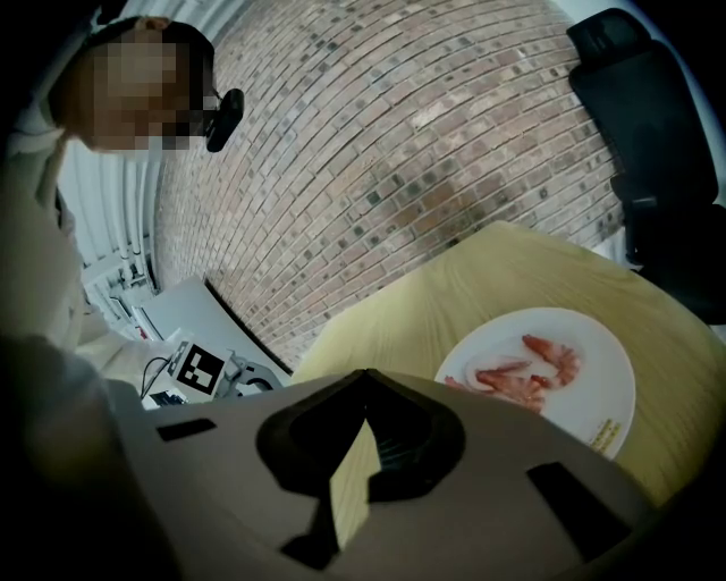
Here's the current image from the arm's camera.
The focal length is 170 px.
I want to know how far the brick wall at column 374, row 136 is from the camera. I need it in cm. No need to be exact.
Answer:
approx. 46 centimetres
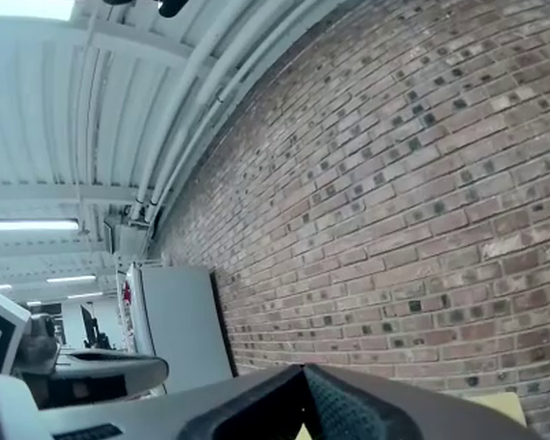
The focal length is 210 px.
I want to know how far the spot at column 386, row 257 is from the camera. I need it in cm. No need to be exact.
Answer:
approx. 65 centimetres
